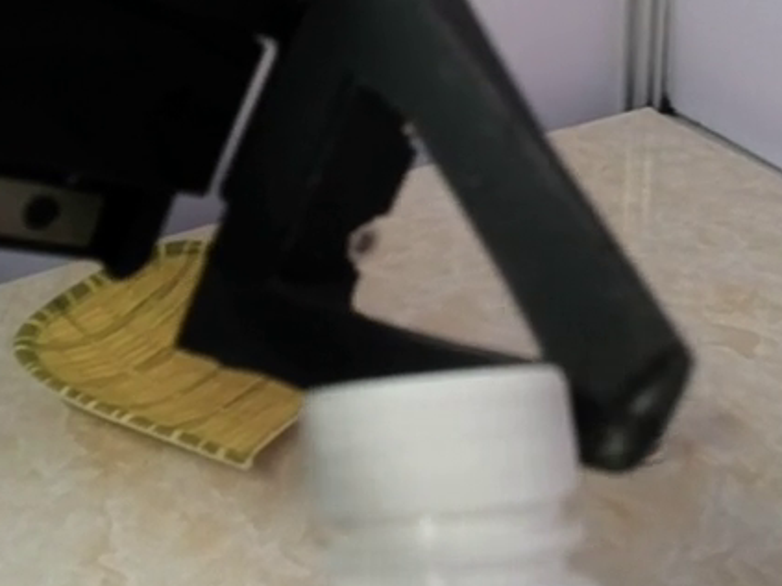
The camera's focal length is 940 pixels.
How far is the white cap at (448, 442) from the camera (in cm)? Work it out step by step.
Real size ≈ 2.3 cm
Endpoints: (305, 456), (572, 430)
Size in pixels = sqrt((572 - 305)^2 + (456 - 430)^2) = 268 px
Distance from the camera = focal length * real size / size in pixels = 940 * 2.3 / 268 = 8.1 cm
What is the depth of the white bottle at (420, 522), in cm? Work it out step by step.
Real size ≈ 2.1 cm
Endpoints: (325, 523), (572, 521)
Size in pixels = sqrt((572 - 325)^2 + (523 - 521)^2) = 247 px
Distance from the camera = focal length * real size / size in pixels = 940 * 2.1 / 247 = 8.0 cm
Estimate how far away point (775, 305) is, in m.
0.609
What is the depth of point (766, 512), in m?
0.452
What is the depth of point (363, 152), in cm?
12.9
